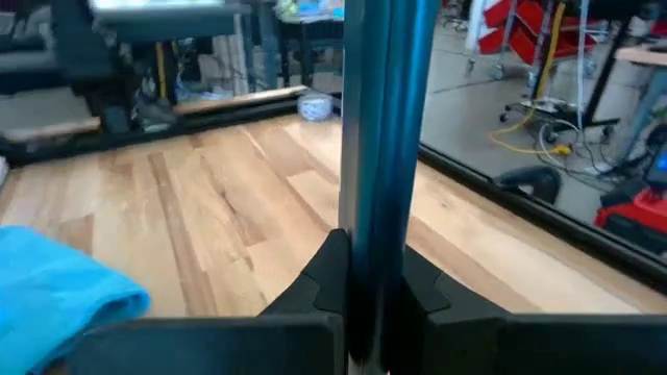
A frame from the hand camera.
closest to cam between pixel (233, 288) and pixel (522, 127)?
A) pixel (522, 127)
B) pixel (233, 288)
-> B
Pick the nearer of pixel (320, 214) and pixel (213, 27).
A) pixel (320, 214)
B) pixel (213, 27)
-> A
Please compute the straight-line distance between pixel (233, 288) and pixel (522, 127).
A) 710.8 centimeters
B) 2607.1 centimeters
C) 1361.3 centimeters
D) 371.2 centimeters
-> D
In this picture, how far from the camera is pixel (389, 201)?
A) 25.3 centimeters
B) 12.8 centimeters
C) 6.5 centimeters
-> C
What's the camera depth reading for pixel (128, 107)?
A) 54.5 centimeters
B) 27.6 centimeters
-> A
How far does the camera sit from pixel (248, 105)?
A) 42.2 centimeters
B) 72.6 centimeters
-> B
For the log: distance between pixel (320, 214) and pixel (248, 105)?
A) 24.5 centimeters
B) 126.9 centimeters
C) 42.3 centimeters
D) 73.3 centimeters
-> C
